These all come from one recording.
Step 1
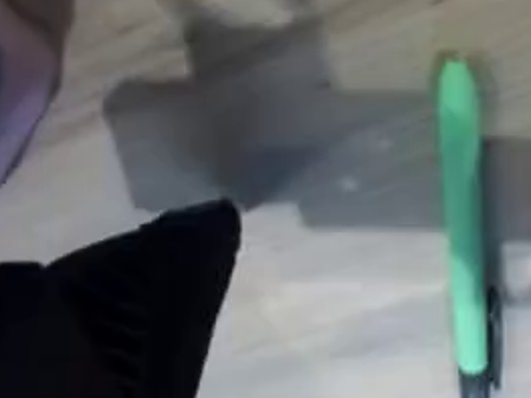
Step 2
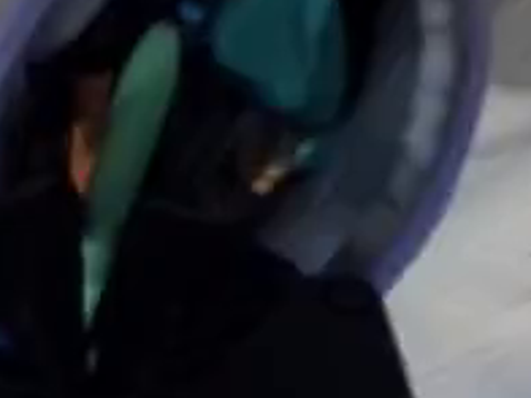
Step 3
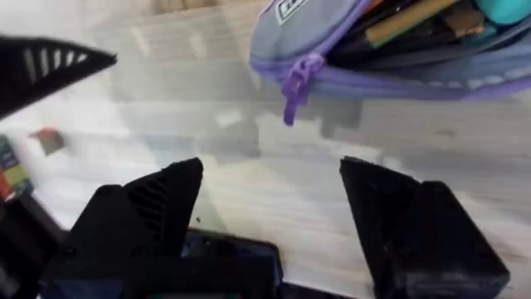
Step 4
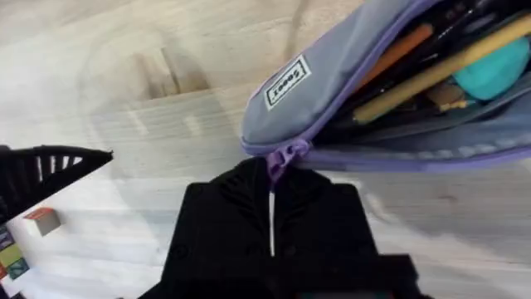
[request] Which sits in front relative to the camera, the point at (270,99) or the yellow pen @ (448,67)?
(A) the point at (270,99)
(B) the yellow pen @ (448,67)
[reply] B
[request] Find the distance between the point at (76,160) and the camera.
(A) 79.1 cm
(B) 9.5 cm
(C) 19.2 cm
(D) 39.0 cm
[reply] C
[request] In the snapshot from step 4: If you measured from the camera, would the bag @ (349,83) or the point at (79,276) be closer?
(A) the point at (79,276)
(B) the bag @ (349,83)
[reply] B
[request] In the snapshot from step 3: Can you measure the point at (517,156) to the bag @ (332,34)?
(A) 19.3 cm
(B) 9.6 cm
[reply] A
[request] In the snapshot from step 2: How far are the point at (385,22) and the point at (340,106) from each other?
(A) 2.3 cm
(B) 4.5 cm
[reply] A
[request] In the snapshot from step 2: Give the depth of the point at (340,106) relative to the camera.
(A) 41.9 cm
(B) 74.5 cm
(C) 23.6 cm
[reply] C
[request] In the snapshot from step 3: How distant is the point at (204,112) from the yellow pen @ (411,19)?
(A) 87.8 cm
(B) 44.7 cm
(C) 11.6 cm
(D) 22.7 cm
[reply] D
